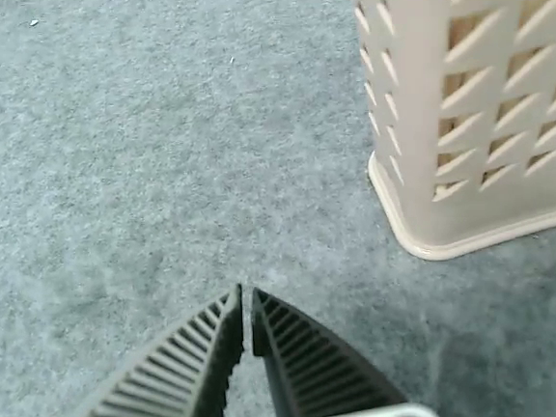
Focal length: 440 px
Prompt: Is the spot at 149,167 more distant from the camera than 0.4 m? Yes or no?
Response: No.

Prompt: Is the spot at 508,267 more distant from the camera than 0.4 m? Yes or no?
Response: No.

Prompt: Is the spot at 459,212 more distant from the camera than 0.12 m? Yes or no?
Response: Yes.

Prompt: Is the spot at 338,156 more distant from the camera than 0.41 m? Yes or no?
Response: No.

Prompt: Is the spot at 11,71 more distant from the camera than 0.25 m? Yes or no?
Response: Yes.

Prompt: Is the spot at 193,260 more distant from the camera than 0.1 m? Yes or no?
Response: Yes.

